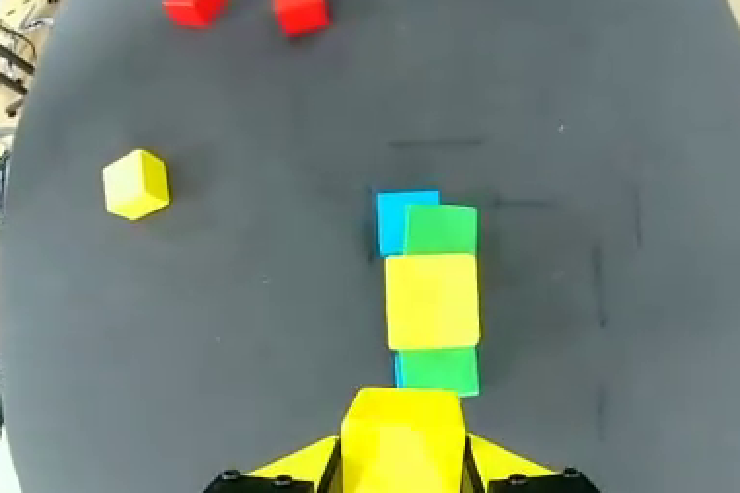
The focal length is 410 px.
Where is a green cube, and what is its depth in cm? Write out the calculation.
Pixel: (439, 228)
Opposite edges: (406, 229), (476, 229)
Span in pixels = 476 - 406 = 70 px
True span ≈ 2.8 cm
Depth = focal length * true span / span in pixels = 410 * 2.8 / 70 = 16.4 cm
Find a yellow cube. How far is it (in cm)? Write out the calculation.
Pixel: (431, 287)
Opposite edges: (429, 256), (434, 348)
Span in pixels = sqrt((434 - 429)^2 + (348 - 256)^2) = 92 px
True span ≈ 2.9 cm
Depth = focal length * true span / span in pixels = 410 * 2.9 / 92 = 12.9 cm
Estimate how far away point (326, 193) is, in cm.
22.1
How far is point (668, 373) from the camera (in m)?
0.223
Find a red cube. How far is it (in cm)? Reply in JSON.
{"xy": [300, 12], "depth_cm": 20.5}
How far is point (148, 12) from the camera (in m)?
0.223
